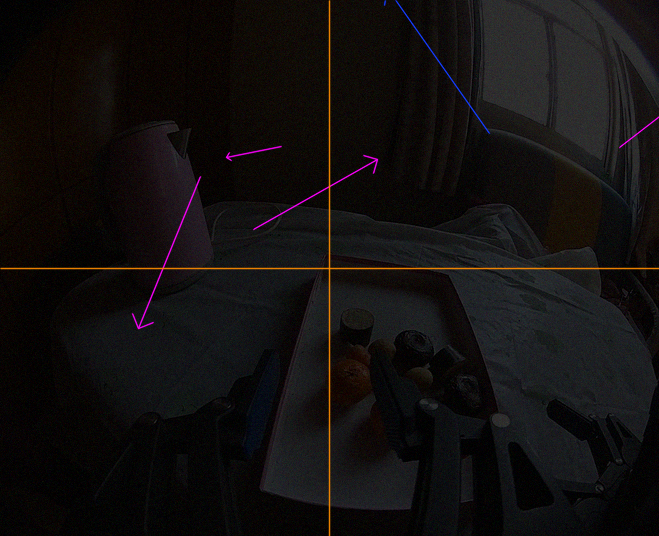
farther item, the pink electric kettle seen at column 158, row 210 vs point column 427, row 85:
Point column 427, row 85.
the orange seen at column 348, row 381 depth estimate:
7 inches.
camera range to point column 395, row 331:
11 inches.
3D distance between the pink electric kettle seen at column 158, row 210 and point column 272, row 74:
56 inches.
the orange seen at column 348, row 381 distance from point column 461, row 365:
5 inches.
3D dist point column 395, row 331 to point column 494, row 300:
8 inches.
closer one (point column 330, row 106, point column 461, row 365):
Point column 461, row 365.
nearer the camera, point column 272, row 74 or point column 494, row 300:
Point column 494, row 300.
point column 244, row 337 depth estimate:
10 inches.
